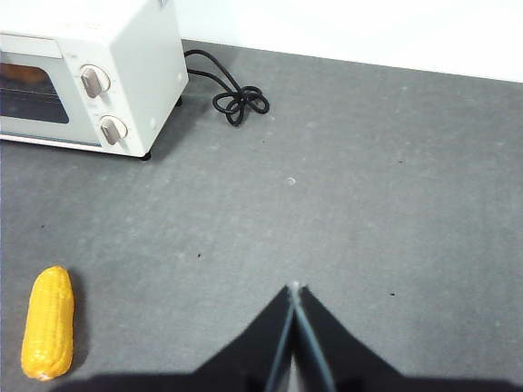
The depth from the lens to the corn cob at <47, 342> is 405 mm.
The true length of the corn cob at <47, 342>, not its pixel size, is 123 mm.
